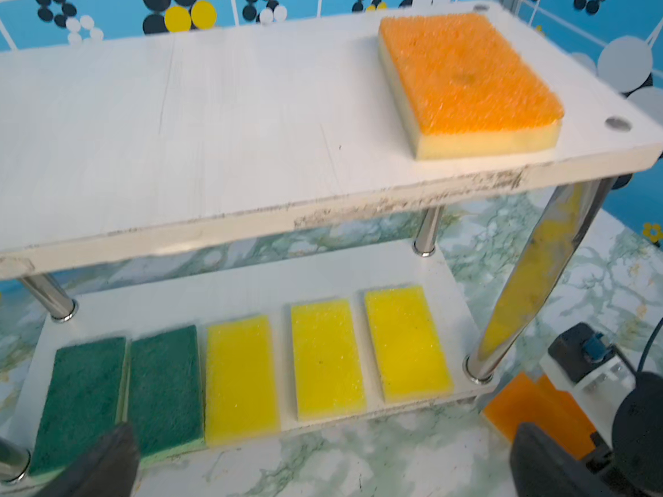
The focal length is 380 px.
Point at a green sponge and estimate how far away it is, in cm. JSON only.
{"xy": [165, 369], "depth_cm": 39.7}
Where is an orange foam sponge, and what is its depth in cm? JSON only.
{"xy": [474, 101], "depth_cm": 18.8}
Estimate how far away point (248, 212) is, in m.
0.173
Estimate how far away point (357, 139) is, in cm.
20.6
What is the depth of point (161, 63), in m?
0.270
